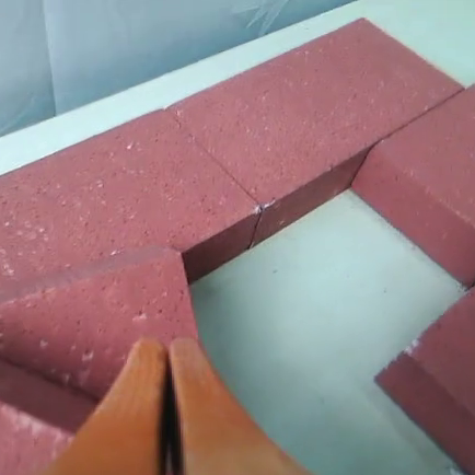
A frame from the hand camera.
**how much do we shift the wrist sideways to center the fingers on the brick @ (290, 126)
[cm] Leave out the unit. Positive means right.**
+9.7

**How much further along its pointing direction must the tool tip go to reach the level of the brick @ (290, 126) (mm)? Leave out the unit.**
317

